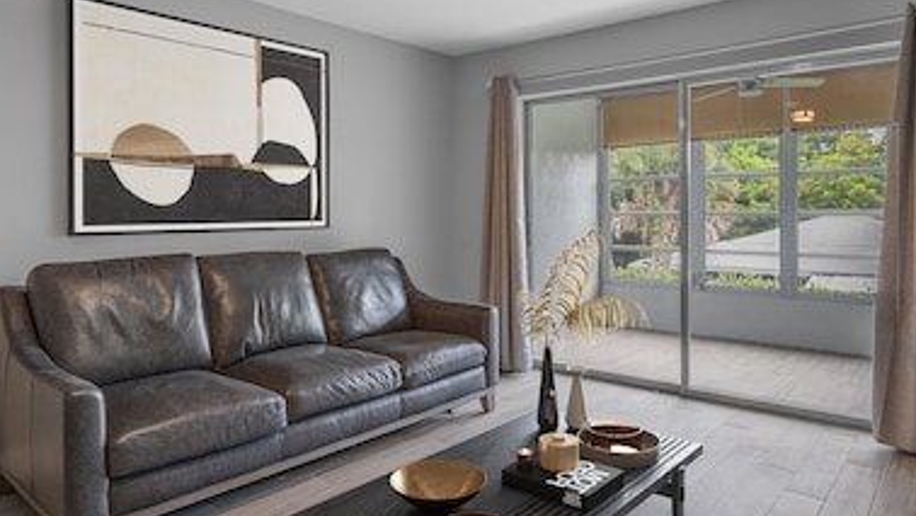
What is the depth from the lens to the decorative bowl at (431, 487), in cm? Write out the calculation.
Edge pixels: (388, 484), (485, 484)
True span across the line of sight ≈ 30.7 cm
Span in pixels = 485 - 388 = 97 px
Focal length ≈ 650 px
Depth = focal length * true span / span in pixels = 650 * 30.7 / 97 = 205.7 cm
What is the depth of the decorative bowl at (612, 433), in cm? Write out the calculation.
Edge pixels: (580, 433), (644, 433)
True span across the line of sight ≈ 23.5 cm
Span in pixels = 644 - 580 = 64 px
Depth = focal length * true span / span in pixels = 650 * 23.5 / 64 = 238.7 cm
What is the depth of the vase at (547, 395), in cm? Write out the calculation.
Edge pixels: (548, 345), (547, 433)
True span across the line of sight ≈ 33.0 cm
Span in pixels = sqrt((548 - 547)^2 + (433 - 345)^2) = 88 px
Depth = focal length * true span / span in pixels = 650 * 33.0 / 88 = 243.8 cm
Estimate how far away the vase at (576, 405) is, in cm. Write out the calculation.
Edge pixels: (575, 368), (575, 433)
True span across the line of sight ≈ 24.5 cm
Span in pixels = 433 - 368 = 65 px
Depth = focal length * true span / span in pixels = 650 * 24.5 / 65 = 245.0 cm
